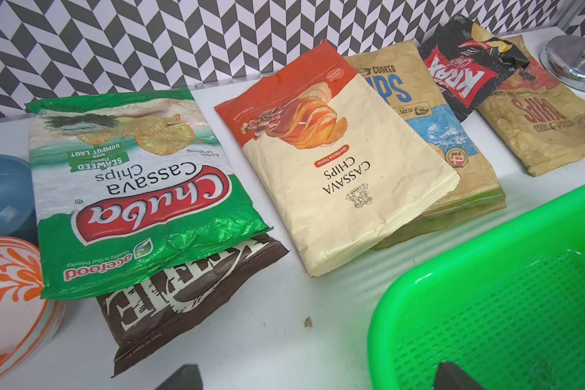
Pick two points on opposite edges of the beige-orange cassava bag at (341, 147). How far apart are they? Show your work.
Physical size ≈ 19.2 cm
Edge pixels: (268, 192), (397, 114)
Apparent size = √((397 − 268)² + (192 − 114)²) = 151 px
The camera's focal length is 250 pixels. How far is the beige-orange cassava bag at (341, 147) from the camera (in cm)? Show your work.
Depth = focal length × physical size / apparent size = 250 × 19.2 / 151 = 31.8 cm
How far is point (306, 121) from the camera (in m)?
0.344
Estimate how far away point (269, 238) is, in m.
0.272
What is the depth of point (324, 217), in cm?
29.6
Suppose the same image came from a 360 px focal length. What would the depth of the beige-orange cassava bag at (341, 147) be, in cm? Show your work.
Depth = focal length × physical size / apparent size = 360 × 19.2 / 151 = 45.8 cm
